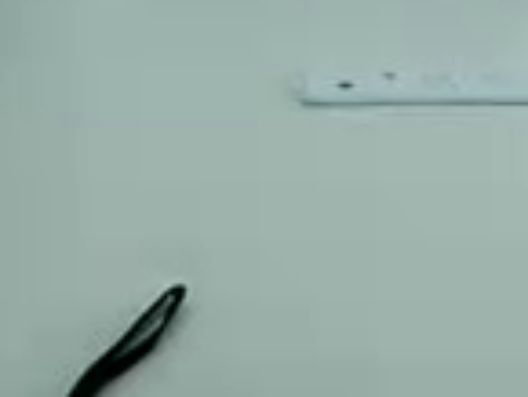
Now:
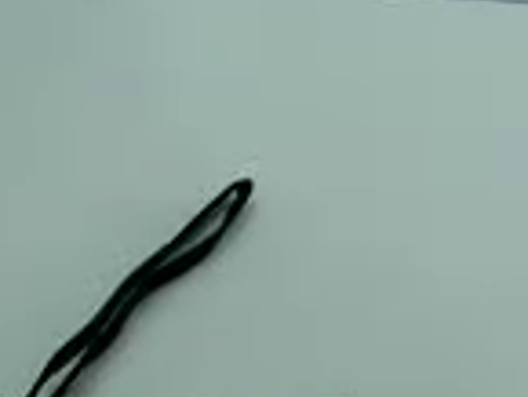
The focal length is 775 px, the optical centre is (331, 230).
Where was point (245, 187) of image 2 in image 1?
[179, 292]
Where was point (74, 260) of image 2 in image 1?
[41, 361]
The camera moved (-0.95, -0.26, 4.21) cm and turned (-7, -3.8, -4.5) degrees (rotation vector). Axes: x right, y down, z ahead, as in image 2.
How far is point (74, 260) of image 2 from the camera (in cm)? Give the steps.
Match in image 1: (41, 361)
Lens distortion: too large to triangulate
Depth ~ 22.3 cm
